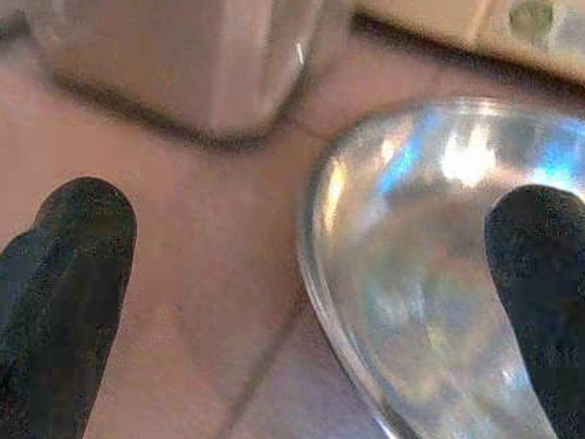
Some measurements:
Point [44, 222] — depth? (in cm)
Somewhere near 8 cm.

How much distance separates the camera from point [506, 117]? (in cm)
Roughly 21 cm.

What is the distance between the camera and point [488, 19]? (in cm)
Somewhere near 28 cm.

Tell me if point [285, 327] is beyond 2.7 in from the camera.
Yes

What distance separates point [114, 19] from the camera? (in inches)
Looks like 8 in.

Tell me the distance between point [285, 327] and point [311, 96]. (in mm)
I get 126 mm.

